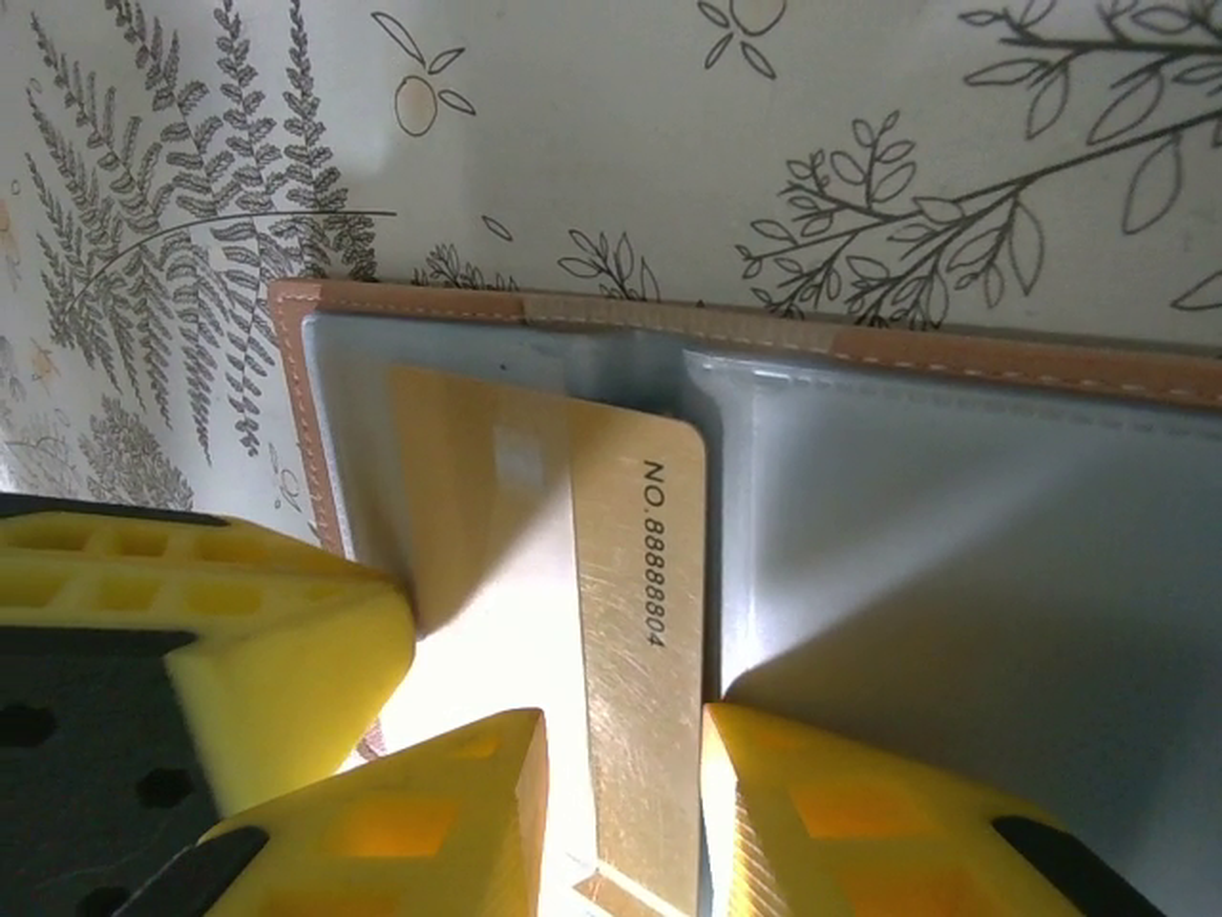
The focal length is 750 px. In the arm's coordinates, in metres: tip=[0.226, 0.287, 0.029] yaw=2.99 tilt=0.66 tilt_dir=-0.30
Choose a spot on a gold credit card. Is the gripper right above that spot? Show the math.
Gold credit card: at (640, 612)
Spot straight below the gripper: (667, 704)
Error right in the image ~ -0.004 m
Error up in the image ~ 0.013 m
Image right, in the arm's axes = (cos(yaw), sin(yaw)) = (cos(2.99), sin(2.99)) = (-0.989, 0.151)
Image up, in the arm's axes = (-sin(yaw), cos(yaw)) = (-0.151, -0.989)
Move = error right * image right + error up * image up = -0.004 * (-0.989, 0.151) + 0.013 * (-0.151, -0.989) = (0.002, -0.013) m
Target = tip + move = (0.226, 0.287) + (0.002, -0.013) = (0.228, 0.274) m
Length of the move = sqrt(0.002**2 + (-0.013)**2) = 0.013 m
Lined up (within 0.02 m)? 0.013 < 0.02, so yes
